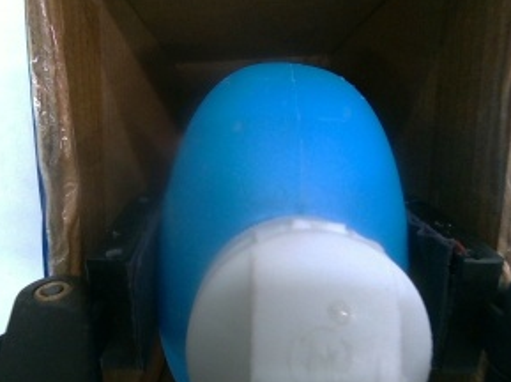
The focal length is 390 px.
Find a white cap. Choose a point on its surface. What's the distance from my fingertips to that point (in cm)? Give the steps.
Where the fingertips would meet: pixel (269, 217), depth ≈ 11.4 cm
White cap: pixel (308, 329), depth ≈ 5.5 cm
Forward = object depth - fingertip depth = 5.5 - 11.4 = -5.9 cm
Right of the fingertips ≈ 0.1 cm
Down from the fingertips ≈ 1.2 cm
Total distance = √(forward² + right² + down²) = √((-5.9)² + 0.1² + 1.2²) = 6.0 cm
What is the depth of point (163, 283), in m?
0.081
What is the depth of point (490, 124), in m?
0.083
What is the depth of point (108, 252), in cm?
6.9
